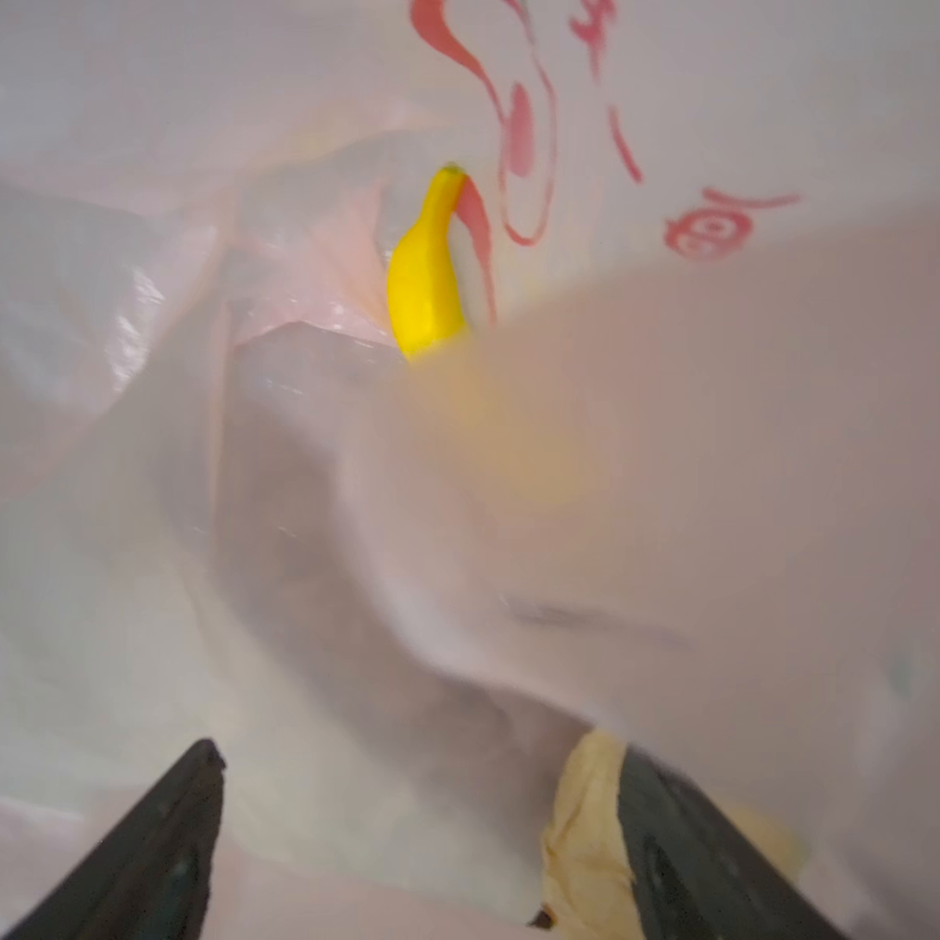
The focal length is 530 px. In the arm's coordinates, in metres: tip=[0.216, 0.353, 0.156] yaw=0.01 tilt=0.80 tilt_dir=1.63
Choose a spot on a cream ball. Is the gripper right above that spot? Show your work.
Cream ball: at (586, 805)
Where the gripper would land: (436, 704)
Error right in the picture: about 0.052 m
Error up in the picture: about -0.029 m
Picture right, in the arm's axes = (cos(yaw), sin(yaw)) = (cos(0.01), sin(0.01)) = (1.000, 0.010)
Picture up, in the arm's axes = (-sin(yaw), cos(yaw)) = (-0.010, 1.000)
Move = error right * picture right + error up * picture up = 0.052 * (1.000, 0.010) + (-0.029) * (-0.010, 1.000) = (0.052, -0.028) m
New position = tip + move = (0.216, 0.353) + (0.052, -0.028) = (0.268, 0.325) m
Length of the move = sqrt(0.052^2 + (-0.028)^2) = 0.059 m
Lined up (within 0.02 m)? 0.059 >= 0.02, so no
